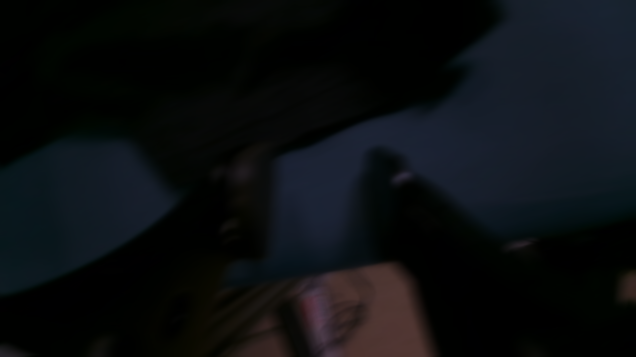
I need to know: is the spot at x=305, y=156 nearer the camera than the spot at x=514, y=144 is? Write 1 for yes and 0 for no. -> 0
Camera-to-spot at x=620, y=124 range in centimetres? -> 10.4
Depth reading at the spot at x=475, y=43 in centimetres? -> 12.4
